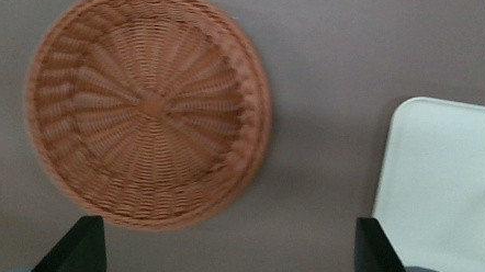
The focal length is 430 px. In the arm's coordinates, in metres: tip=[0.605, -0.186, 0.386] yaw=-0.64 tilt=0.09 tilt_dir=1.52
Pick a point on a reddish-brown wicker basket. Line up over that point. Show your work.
Reddish-brown wicker basket: at (147, 105)
Where the gripper would land: (267, 106)
Gap right in the image ~ -0.152 m
Gap up in the image ~ -0.005 m
Image right, in the arm's axes = (cos(yaw), sin(yaw)) = (cos(-0.64), sin(-0.64)) = (0.802, -0.597)
Image up, in the arm's axes = (-sin(yaw), cos(yaw)) = (0.597, 0.802)
Move = gap right * image right + gap up * image up = -0.152 * (0.802, -0.597) + (-0.005) * (0.597, 0.802) = (-0.125, 0.087) m
Goal = tip + move = (0.605, -0.186) + (-0.125, 0.087) = (0.480, -0.099) m
Length of the move = sqrt((-0.125)**2 + 0.087**2) = 0.152 m
Lined up already (within 0.02 m)? 0.152 >= 0.02, so no
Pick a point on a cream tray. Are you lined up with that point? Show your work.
Cream tray: at (438, 168)
Where the gripper would land: (267, 106)
Gap right in the image ~ 0.214 m
Gap up in the image ~ -0.088 m
Image right, in the arm's axes = (cos(yaw), sin(yaw)) = (cos(-0.64), sin(-0.64)) = (0.802, -0.597)
Image up, in the arm's axes = (-sin(yaw), cos(yaw)) = (0.597, 0.802)
Move = gap right * image right + gap up * image up = 0.214 * (0.802, -0.597) + (-0.088) * (0.597, 0.802) = (0.119, -0.198) m
Goal = tip + move = (0.605, -0.186) + (0.119, -0.198) = (0.724, -0.384) m
Length of the move = sqrt(0.119**2 + (-0.198)**2) = 0.231 m
Lined up (within 0.02 m)? 0.231 >= 0.02, so no
